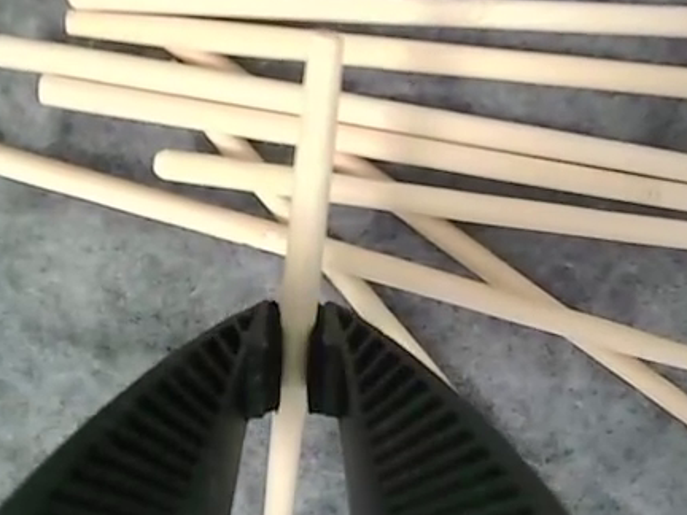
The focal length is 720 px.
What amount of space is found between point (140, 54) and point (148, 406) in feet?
0.26

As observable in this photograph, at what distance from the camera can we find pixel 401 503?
0.294 feet

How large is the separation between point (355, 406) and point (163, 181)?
7.1 centimetres

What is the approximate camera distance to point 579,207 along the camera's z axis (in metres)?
0.16

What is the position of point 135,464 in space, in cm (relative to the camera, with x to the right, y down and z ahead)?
(-2.6, 2.6, 9.1)

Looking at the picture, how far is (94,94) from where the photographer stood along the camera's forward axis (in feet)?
0.47

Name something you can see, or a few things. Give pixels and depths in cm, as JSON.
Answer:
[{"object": "chopstick", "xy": [312, 180], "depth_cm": 12.1}]

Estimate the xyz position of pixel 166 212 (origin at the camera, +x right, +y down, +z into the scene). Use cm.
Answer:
(-3.7, -1.0, 15.1)

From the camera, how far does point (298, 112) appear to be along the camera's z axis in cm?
14.6

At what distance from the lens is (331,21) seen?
143 millimetres

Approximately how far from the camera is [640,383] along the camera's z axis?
0.562ft

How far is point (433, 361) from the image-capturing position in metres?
0.17

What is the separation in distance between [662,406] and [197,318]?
11.0cm

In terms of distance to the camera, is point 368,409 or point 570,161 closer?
point 368,409

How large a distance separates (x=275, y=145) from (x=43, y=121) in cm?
4.8

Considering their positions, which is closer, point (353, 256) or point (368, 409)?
point (368, 409)

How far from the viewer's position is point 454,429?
0.10m
